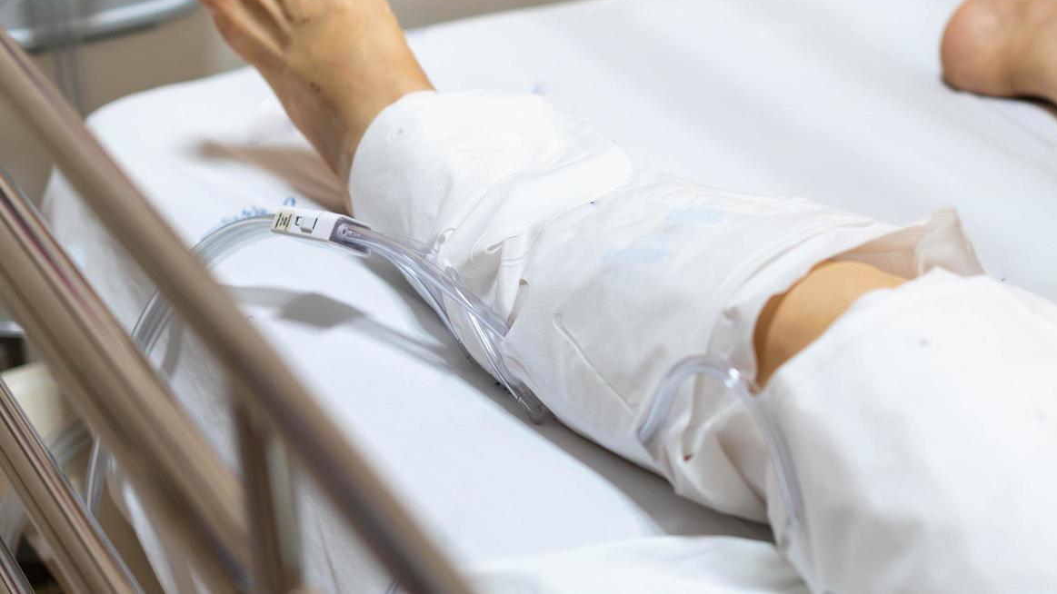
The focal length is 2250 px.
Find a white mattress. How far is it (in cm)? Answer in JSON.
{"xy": [813, 135], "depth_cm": 132.8}
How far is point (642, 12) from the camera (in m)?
1.475
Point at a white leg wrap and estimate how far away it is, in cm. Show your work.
Position in the image: (615, 271)
Endpoints: (360, 149), (979, 271)
Size in pixels = sqrt((979 - 360)**2 + (271 - 149)**2) = 631 px
Actual size ~ 29.7 cm
Depth = focal length * actual size / size in pixels = 2250 * 29.7 / 631 = 105.9 cm
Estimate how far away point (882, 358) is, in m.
0.949
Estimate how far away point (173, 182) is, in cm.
125.6
